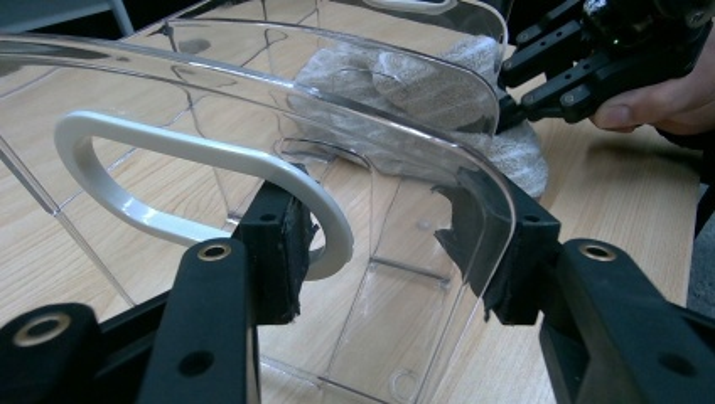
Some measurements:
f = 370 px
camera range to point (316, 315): 19.5cm
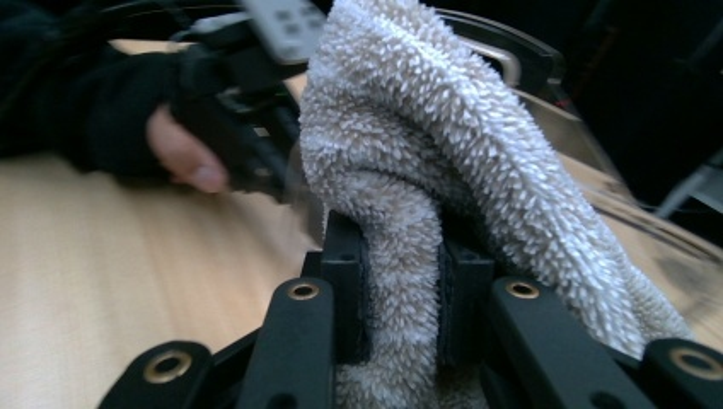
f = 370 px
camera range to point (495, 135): 7.0cm
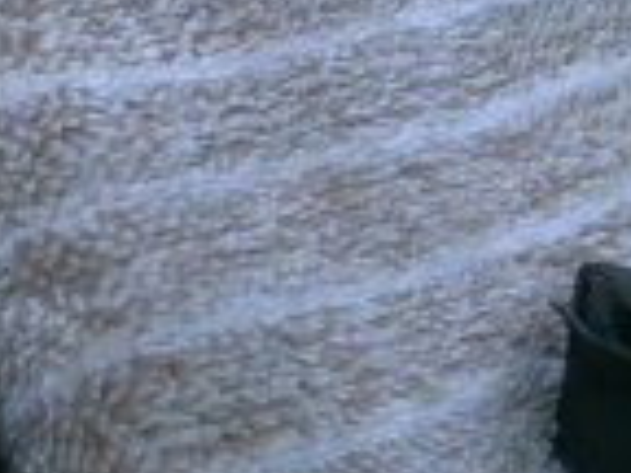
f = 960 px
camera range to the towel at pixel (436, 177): 9.9cm
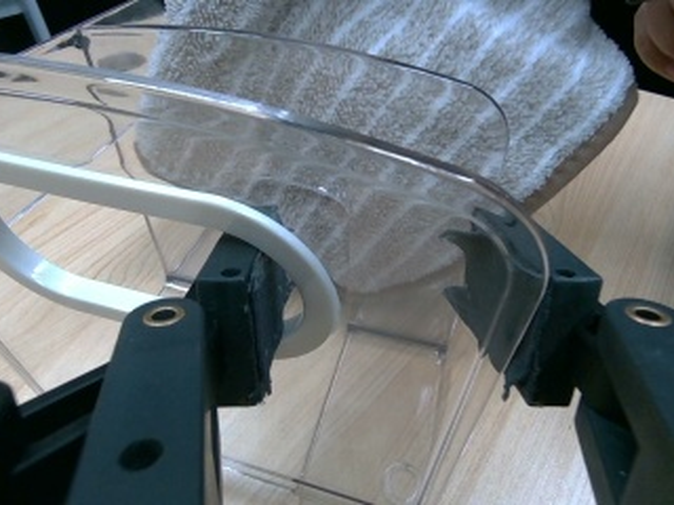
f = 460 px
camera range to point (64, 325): 21.6cm
